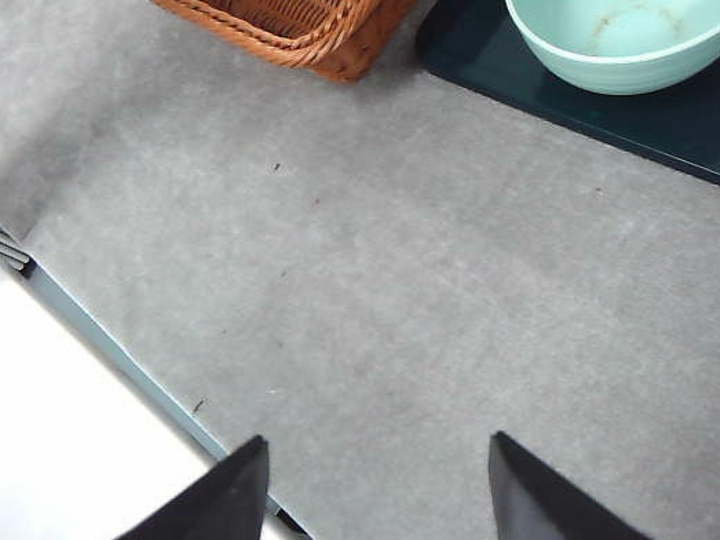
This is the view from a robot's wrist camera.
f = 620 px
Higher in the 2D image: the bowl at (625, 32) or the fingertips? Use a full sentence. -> The bowl at (625, 32) is higher in the 2D image.
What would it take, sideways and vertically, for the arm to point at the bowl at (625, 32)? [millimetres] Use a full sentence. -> Aiming the tool tip at the bowl without moving forward requires 133 millimeters right and 88 millimeters up.
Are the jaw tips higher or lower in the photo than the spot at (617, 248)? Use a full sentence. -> In the photo, the jaw tips appear lower than the spot at (617, 248).
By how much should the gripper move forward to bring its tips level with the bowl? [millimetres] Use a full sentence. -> The forward offset of the bowl from the gripper's fingertips along the tool axis is 260 millimeters.
